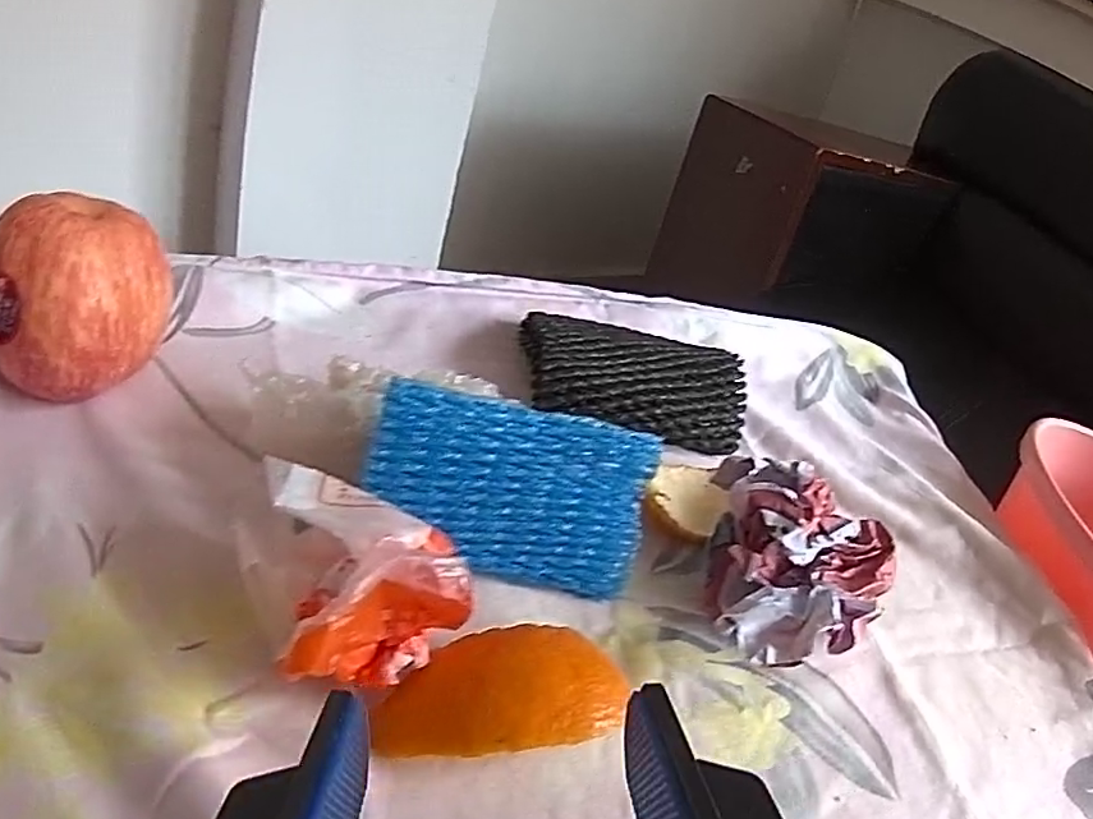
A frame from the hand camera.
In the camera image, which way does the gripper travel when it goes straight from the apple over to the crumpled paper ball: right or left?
right
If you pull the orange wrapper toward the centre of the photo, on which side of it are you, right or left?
right
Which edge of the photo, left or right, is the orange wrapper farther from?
right
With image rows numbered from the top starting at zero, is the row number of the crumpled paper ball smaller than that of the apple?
no
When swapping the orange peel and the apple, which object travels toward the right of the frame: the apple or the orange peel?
the apple
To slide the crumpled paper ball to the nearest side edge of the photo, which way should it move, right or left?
right
